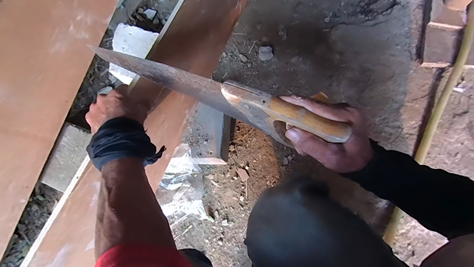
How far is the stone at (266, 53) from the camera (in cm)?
75.6
